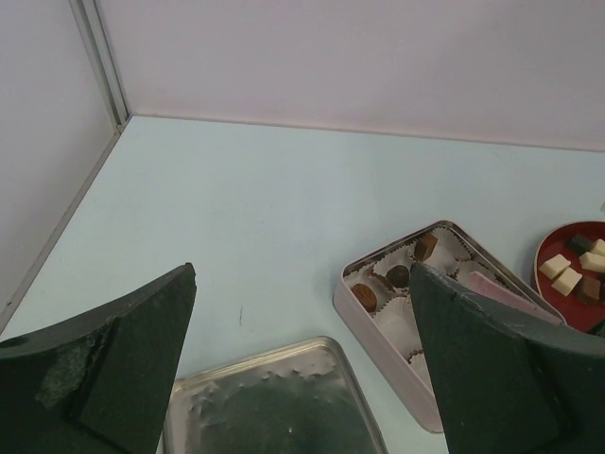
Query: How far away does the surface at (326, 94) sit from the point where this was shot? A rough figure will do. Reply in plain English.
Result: Its depth is about 65 cm.
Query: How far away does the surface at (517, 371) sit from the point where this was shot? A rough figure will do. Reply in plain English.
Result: Its depth is about 7 cm.
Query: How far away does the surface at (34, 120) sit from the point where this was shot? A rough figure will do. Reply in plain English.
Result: Its depth is about 46 cm.
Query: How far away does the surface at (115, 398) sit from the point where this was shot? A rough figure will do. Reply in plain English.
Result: Its depth is about 9 cm.
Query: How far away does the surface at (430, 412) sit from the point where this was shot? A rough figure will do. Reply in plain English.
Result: Its depth is about 33 cm.
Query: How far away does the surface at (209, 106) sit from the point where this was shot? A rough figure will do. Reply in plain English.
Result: Its depth is about 66 cm.
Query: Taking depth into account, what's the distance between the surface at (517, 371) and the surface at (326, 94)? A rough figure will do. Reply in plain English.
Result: It comes to 63 cm.
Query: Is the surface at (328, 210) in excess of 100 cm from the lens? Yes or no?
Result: no
